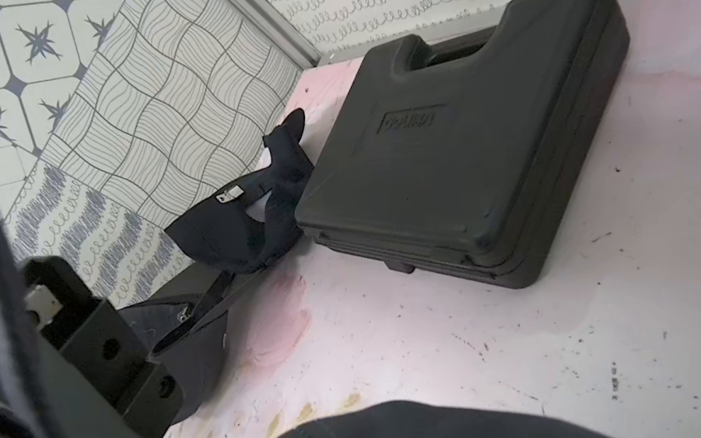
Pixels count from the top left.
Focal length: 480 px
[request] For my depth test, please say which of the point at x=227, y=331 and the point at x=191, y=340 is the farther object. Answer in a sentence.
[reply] Between the point at x=227, y=331 and the point at x=191, y=340, the more distant from the lens is the point at x=227, y=331.
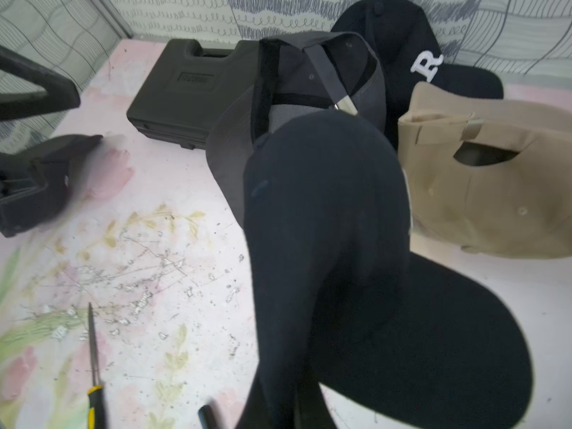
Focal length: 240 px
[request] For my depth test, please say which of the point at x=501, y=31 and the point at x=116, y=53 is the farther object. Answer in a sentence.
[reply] Between the point at x=501, y=31 and the point at x=116, y=53, the more distant from the lens is the point at x=116, y=53.
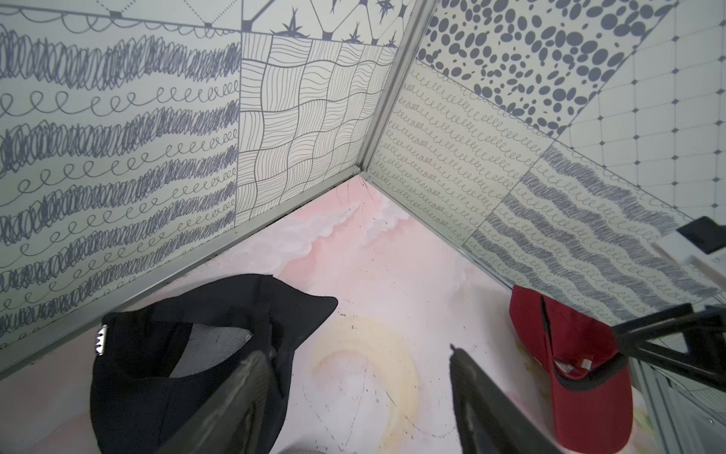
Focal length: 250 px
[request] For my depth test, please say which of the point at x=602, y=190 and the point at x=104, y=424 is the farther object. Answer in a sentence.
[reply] Between the point at x=602, y=190 and the point at x=104, y=424, the more distant from the lens is the point at x=602, y=190.
